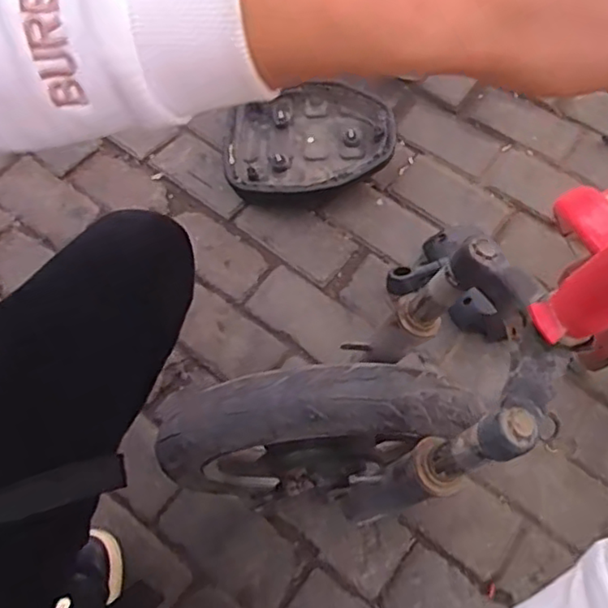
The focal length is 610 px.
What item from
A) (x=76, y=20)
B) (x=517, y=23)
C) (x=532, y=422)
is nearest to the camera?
(x=517, y=23)

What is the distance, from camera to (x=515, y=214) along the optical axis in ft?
3.238

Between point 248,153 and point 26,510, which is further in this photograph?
point 248,153

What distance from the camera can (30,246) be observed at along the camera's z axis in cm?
104.2

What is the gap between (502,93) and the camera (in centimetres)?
104.8

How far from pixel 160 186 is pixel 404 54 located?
35.67 inches

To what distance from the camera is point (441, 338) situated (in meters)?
0.916

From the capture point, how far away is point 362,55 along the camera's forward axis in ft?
0.694

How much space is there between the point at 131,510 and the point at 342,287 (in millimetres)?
422

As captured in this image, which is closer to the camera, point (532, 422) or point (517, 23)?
point (517, 23)

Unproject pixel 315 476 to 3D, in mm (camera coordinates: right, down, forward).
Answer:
(14, 183, 679)

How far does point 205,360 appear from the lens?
3.094 ft

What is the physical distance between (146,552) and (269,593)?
0.170 metres

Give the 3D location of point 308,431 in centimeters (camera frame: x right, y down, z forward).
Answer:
(0.5, 11.1, 55.9)

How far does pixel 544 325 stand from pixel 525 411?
0.200 ft

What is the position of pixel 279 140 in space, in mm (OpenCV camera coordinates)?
(-40, -277, 1015)

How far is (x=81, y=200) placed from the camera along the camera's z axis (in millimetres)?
1080

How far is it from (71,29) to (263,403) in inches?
15.09

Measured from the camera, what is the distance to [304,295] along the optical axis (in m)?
0.965

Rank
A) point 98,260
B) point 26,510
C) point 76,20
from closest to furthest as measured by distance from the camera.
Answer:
point 76,20, point 26,510, point 98,260

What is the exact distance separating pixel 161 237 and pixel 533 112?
691 millimetres

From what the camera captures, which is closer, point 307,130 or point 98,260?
point 98,260

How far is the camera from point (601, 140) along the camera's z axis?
100.7cm
